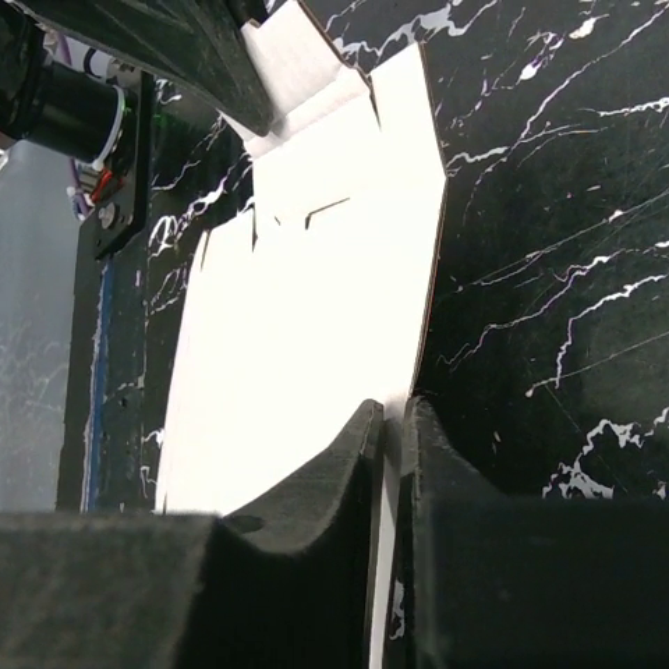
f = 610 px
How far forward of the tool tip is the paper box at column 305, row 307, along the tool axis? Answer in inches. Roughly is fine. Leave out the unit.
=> 2
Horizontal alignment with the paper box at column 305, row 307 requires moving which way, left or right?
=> left
